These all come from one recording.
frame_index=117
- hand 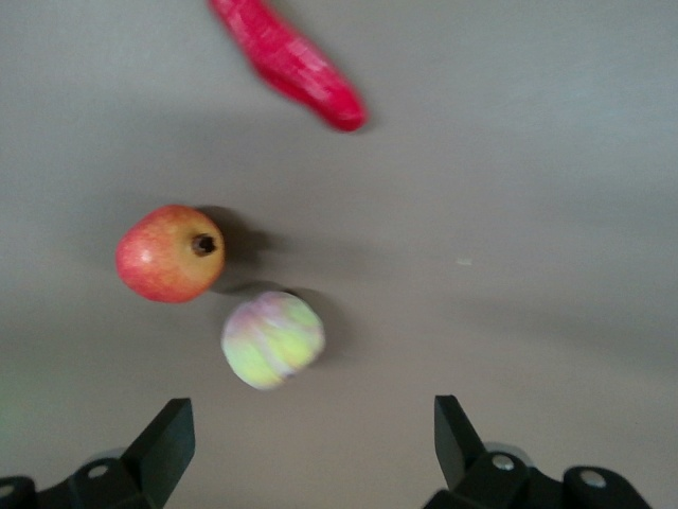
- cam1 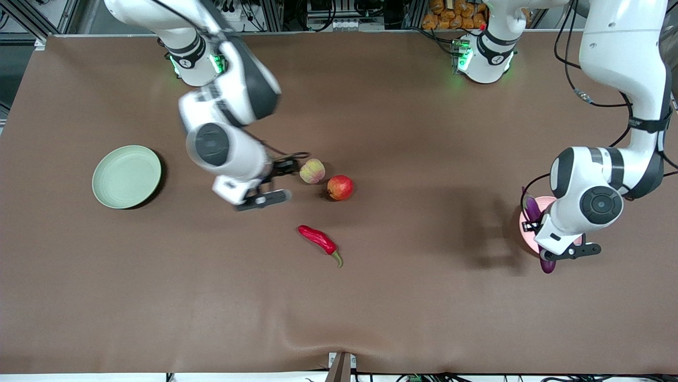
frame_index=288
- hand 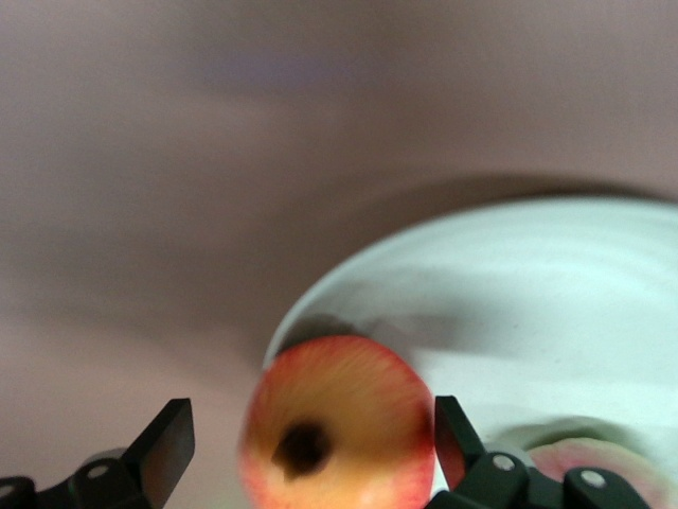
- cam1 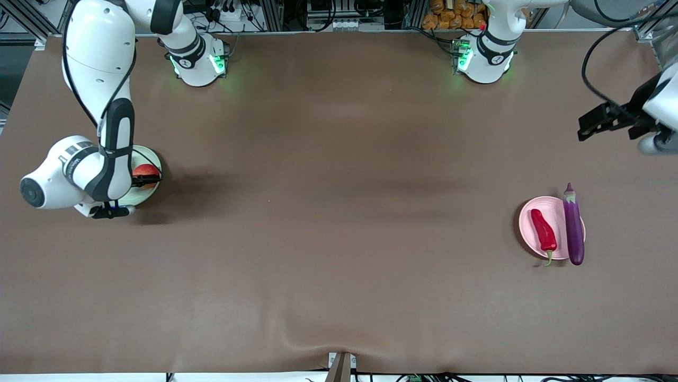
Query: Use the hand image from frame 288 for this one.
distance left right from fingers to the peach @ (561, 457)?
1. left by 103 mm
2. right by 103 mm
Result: 2
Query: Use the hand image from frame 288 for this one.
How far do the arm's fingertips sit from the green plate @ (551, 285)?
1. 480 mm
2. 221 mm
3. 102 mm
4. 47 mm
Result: 3
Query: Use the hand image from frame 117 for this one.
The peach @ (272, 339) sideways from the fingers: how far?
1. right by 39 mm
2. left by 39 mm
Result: 2
